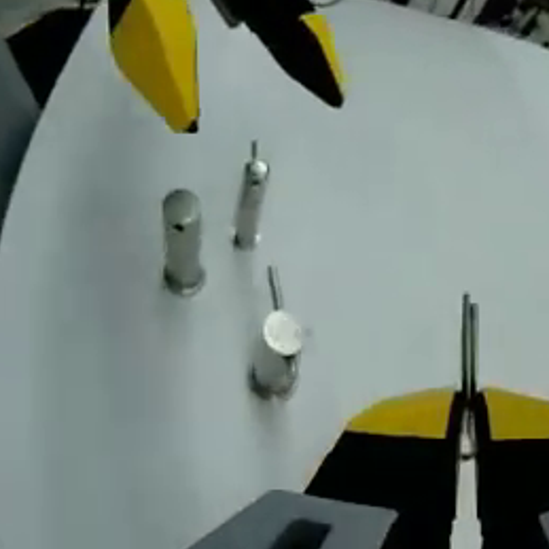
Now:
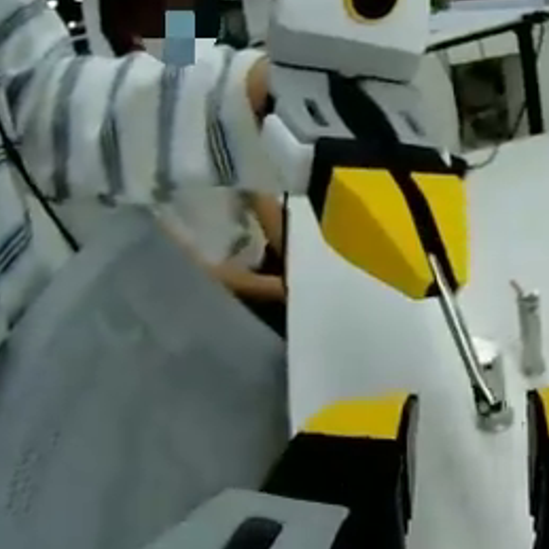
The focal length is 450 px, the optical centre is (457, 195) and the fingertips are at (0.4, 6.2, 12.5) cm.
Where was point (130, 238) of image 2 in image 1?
out of view
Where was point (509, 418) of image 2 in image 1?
[199, 283]
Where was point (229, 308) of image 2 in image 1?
[1, 60]
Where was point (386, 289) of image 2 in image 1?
[150, 111]
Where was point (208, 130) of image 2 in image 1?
out of view
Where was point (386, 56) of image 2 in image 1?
out of view
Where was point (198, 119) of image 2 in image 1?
out of view
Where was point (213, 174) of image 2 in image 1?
out of view
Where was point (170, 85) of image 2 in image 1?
out of view
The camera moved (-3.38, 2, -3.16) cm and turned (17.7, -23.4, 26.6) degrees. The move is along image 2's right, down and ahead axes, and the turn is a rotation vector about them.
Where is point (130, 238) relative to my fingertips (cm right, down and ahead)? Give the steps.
Match in image 1: out of view, so can't triangulate
Depth by eye ~ 24.9 cm
Right of the camera ~ -22.6 cm
Down from the camera ~ 3.0 cm
From the fingertips = (right, down, depth) - fingertips = (-22.6, 3.0, 24.9) - (0.4, 6.2, 12.5) = (-23.0, -3.2, 12.4) cm
If I closed now, would that point be between the fingertips? no
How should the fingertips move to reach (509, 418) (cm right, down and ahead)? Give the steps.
Match in image 1: (199, 283)
Lens distortion: large, but it mostly cancels out here
Without the rotation = (199, 283) rotated by (-17.7, 23.4, -26.6) degrees = (480, 490)
Shift in y = 490 - 418 = 72 px
Pixels from centre = 490 - 195 = 295 px
Depth = (focal length * move down - pixels from centre * move ahead) / shift = (450 * 2 - 295 * (-3.16)) / 72 = (900 - (-932.2)) / 72 = 1832.2 / 72 = 25.4 cm
Right of the camera ~ 3.2 cm
Down from the camera ~ 13.9 cm
From the fingertips = (right, down, depth) - fingertips = (3.2, 13.9, 25.4) - (0.4, 6.2, 12.5) = (2.8, 7.7, 12.9) cm
If I closed now, would that point be between the fingertips? no
